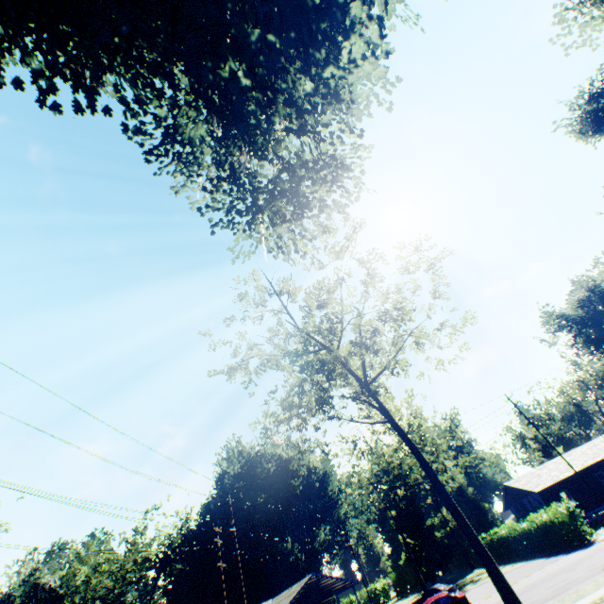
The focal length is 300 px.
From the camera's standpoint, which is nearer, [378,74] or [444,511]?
[378,74]

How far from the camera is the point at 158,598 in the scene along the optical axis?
68.1 meters

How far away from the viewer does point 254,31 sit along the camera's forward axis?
10625mm

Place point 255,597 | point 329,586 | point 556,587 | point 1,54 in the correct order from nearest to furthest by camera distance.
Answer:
1. point 1,54
2. point 556,587
3. point 329,586
4. point 255,597

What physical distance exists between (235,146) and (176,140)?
13.6 ft

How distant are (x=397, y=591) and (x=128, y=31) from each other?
315 feet

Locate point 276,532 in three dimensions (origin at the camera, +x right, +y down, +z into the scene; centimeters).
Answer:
(-419, 3727, 4878)

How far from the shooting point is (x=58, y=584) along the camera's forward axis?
5150 cm

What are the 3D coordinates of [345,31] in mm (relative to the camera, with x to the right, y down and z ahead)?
(1541, -9492, 10602)

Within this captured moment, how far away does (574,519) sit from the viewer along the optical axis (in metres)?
26.1

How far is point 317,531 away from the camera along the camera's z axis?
50.4 m

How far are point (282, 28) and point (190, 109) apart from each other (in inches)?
274

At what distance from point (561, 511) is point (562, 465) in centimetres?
1482

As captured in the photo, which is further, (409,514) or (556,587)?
(409,514)

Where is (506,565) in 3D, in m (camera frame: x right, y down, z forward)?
(23.81, 30.73, 35.19)

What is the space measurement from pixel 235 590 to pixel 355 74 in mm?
58167

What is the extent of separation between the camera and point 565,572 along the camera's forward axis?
1956 cm

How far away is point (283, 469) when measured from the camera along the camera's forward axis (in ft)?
188

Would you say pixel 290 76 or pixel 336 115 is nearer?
pixel 290 76

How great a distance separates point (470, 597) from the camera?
2709 cm

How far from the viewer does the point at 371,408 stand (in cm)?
2061

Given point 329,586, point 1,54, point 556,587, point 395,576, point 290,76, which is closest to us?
point 1,54

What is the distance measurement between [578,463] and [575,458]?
8.30ft
